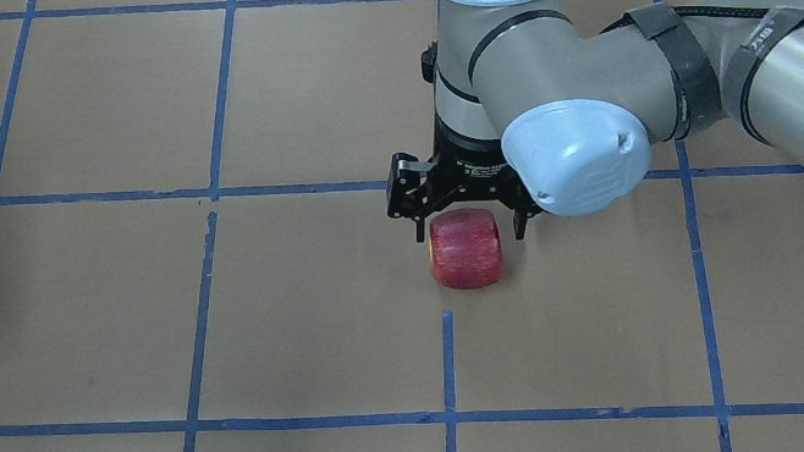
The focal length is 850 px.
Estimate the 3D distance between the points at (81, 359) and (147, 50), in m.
0.358
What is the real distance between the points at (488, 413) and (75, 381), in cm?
39.6
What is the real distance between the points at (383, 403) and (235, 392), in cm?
14.0
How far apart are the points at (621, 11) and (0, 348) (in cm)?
73.6
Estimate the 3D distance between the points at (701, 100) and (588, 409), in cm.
37.7
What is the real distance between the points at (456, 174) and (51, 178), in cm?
48.4
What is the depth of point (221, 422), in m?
0.796
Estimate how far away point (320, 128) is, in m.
0.918
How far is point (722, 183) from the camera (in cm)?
86.7
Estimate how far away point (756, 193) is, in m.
0.861
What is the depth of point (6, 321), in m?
0.844
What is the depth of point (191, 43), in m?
0.978
